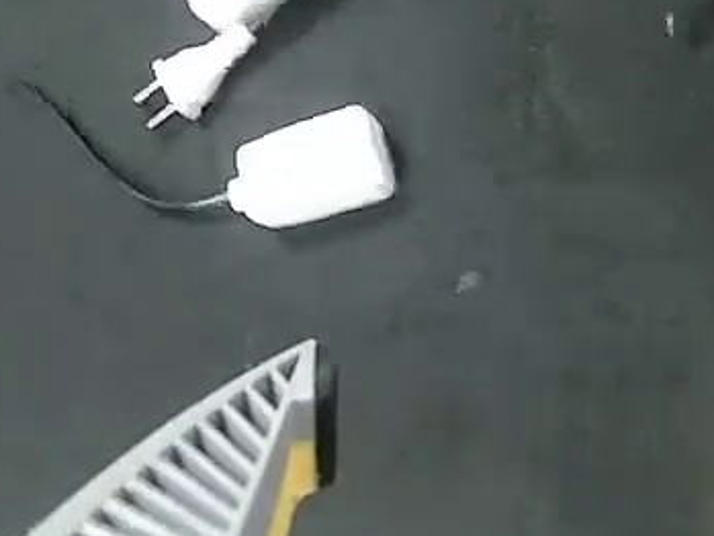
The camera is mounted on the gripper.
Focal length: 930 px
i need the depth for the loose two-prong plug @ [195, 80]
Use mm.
350
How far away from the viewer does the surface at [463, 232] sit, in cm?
32
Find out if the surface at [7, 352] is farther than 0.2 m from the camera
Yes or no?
Yes.
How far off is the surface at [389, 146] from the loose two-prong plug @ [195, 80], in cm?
8
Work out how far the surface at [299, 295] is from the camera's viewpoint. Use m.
0.33
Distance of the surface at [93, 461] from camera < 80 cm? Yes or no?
Yes.
